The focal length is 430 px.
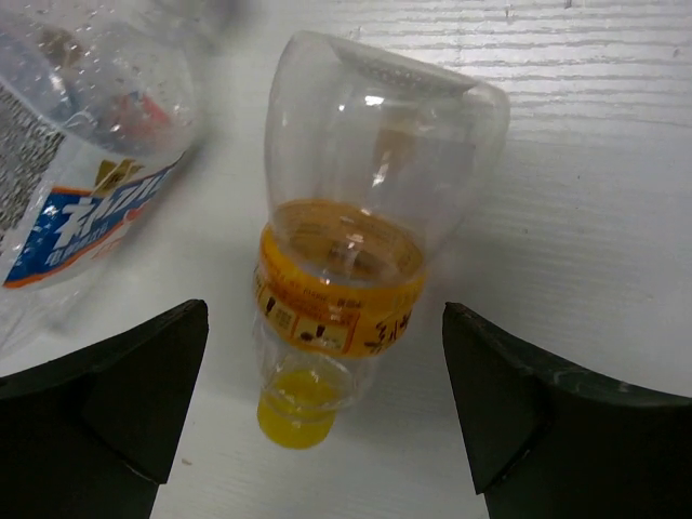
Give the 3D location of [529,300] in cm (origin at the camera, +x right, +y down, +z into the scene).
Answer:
(7.3, 1.4, 16.0)

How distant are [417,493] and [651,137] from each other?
0.18m

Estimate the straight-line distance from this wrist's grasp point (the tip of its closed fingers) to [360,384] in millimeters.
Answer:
53

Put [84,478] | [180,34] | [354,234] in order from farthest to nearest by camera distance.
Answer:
[180,34] > [354,234] > [84,478]

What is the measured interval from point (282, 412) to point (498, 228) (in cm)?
10.8

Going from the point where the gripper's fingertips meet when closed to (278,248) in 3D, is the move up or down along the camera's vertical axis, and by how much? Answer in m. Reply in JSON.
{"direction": "up", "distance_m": 0.021}

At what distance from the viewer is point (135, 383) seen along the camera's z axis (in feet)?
0.32

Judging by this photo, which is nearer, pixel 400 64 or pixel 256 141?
pixel 400 64

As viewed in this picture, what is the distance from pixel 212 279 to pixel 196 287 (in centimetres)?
1.0

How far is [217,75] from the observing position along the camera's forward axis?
165mm

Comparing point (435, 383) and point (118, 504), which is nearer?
point (118, 504)

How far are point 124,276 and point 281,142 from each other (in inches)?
4.24

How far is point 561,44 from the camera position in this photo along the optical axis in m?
0.13

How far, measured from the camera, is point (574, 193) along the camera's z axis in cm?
14.5

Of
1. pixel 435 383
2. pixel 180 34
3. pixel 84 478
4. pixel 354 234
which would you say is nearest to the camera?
pixel 84 478

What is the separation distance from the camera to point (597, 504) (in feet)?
0.21

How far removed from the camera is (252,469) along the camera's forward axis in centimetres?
22.6

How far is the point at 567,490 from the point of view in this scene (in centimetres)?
6.9

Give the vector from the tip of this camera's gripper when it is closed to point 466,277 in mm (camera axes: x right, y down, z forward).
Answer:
(55, -11, 15)

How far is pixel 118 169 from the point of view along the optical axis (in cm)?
13.5

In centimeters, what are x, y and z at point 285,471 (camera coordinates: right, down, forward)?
(-2.7, 10.8, 22.0)

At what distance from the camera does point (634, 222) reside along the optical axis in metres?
0.14

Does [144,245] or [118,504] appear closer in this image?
[118,504]

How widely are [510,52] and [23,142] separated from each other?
153 millimetres

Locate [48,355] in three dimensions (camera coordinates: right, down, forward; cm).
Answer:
(-16.7, 5.3, 24.2)

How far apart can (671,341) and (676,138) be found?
0.07 m

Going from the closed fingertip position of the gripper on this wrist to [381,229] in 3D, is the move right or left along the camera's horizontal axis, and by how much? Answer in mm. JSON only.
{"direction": "right", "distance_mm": 19}
